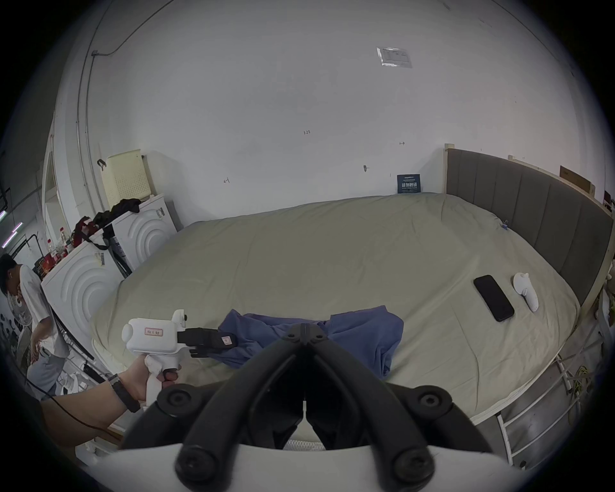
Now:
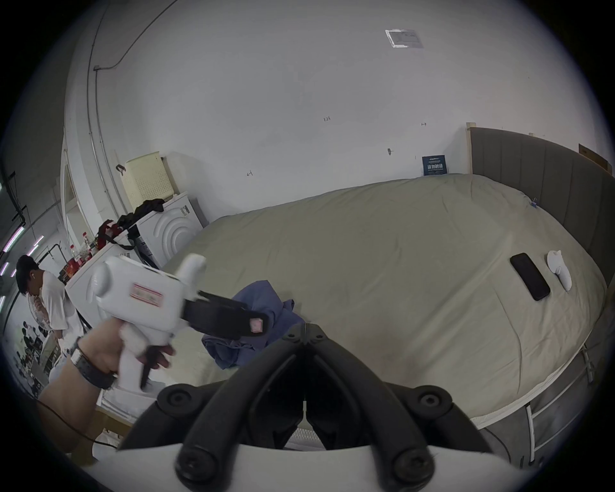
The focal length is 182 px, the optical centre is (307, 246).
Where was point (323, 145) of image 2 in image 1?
[301, 158]
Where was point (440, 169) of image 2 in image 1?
[414, 188]
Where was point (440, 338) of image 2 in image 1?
[396, 355]
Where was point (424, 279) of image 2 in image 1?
[385, 298]
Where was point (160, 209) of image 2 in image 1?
[136, 210]
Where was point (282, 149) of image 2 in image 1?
[260, 159]
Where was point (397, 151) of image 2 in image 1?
[372, 168]
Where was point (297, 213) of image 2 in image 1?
[269, 224]
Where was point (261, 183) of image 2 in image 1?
[237, 191]
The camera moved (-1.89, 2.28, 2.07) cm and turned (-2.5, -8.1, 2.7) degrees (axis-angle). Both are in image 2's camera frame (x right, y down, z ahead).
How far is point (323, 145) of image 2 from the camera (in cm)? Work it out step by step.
In image 1: (301, 158)
Lens distortion: too large to triangulate
Estimated depth ≈ 104.8 cm
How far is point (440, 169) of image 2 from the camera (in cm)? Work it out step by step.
In image 1: (414, 188)
Lens distortion: too large to triangulate
Estimated depth ≈ 95.0 cm
